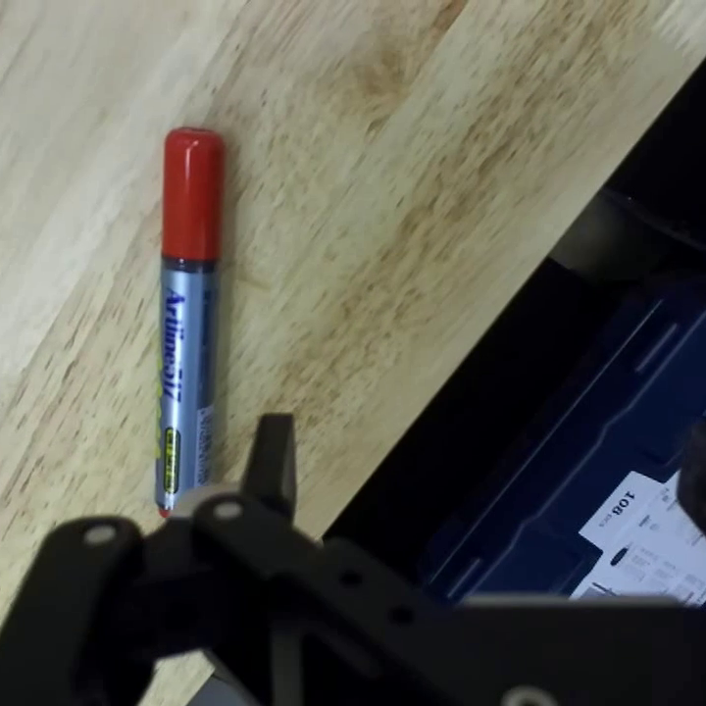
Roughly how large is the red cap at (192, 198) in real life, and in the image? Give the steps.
Real span ≈ 3.7 cm
Edge pixels: (190, 259), (195, 128)
Span in pixels = √((195 − 190)² + (259 − 128)²) = 131 px
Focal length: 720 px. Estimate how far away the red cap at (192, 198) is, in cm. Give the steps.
Distance = focal length × real span / span in pixels = 720 × 3.7 / 131 = 20.3 cm
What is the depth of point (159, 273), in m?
0.229
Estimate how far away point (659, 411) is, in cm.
53.7
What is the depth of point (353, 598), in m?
0.088
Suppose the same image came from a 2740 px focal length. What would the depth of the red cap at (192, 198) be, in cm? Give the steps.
Distance = focal length × real span / span in pixels = 2740 × 3.7 / 131 = 77.4 cm
